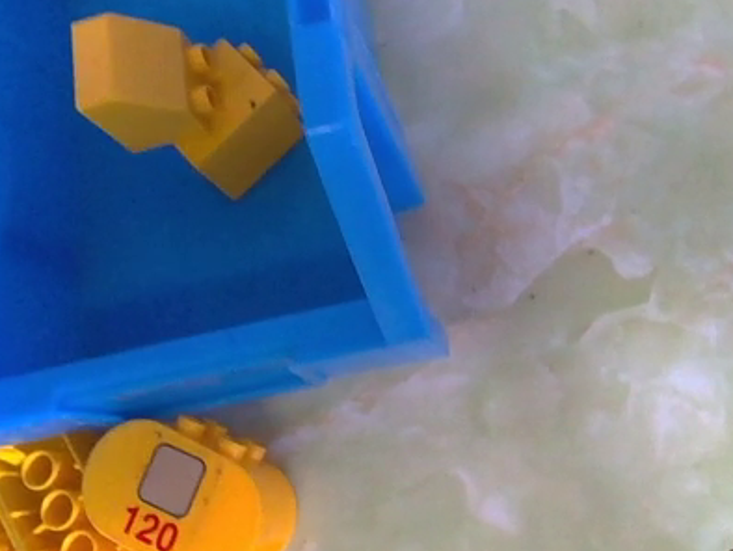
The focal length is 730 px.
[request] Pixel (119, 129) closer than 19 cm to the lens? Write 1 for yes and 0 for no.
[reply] 0
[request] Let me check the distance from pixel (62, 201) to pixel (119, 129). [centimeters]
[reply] 6.5 cm
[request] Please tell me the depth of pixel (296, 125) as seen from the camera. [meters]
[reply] 0.272 m
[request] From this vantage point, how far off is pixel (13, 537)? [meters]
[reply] 0.247 m
